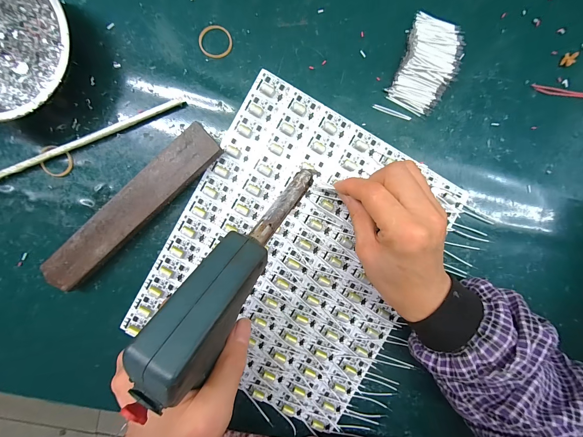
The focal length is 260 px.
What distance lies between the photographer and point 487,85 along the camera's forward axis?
26.3 cm

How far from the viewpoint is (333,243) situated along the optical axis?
0.260 meters

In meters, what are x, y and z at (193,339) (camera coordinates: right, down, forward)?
(-0.043, 0.054, 0.114)

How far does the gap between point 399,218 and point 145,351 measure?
166mm

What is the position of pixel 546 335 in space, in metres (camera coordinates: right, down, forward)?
(0.201, 0.093, 0.205)

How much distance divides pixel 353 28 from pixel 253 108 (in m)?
0.124

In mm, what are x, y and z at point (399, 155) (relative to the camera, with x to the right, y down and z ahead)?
(108, -63, 260)

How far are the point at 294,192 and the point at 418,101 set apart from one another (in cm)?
16.8

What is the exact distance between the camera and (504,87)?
0.263 metres

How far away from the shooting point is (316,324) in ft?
0.871

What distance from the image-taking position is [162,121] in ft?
0.807

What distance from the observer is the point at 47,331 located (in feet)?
0.842

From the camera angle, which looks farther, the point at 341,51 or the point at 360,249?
the point at 341,51

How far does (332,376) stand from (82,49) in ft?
1.311

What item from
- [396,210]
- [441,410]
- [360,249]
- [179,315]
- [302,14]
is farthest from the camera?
[441,410]

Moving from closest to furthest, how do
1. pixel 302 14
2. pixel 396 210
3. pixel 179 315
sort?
1. pixel 179 315
2. pixel 396 210
3. pixel 302 14

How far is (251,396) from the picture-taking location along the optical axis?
0.261 m

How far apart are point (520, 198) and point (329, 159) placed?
0.205 meters

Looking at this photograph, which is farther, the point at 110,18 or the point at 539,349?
the point at 110,18

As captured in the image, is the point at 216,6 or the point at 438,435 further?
the point at 438,435

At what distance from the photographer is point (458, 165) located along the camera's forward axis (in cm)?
26.6

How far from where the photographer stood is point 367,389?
0.272m

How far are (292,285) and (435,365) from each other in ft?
0.462
